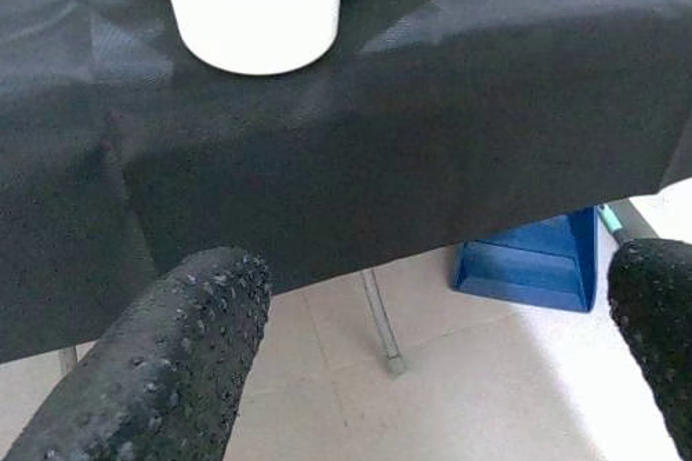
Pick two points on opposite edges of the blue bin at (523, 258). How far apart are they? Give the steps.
Real span: about 22.1 cm
Edge pixels: (458, 257), (596, 260)
Span in the image = sqrt((596 - 458)^2 + (260 - 257)^2) = 138 px
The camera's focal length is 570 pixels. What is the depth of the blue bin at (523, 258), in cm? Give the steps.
Distance = focal length * real span / span in the image = 570 * 22.1 / 138 = 91.3 cm
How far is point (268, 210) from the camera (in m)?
0.251
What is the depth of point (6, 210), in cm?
20.5
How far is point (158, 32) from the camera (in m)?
0.220
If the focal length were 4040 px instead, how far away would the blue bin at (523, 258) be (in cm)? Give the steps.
Distance = focal length * real span / span in the image = 4040 * 22.1 / 138 = 647.0 cm
